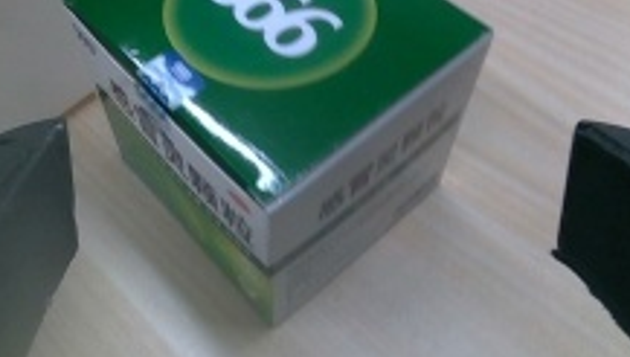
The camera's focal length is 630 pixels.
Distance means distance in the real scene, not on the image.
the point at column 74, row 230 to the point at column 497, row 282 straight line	14.2 cm
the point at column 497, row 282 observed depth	20.3 cm
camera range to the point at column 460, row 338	19.4 cm
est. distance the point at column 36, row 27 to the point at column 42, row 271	12.8 cm
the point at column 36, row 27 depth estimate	18.8 cm
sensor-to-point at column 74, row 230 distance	9.9 cm
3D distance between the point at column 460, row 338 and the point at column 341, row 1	10.4 cm
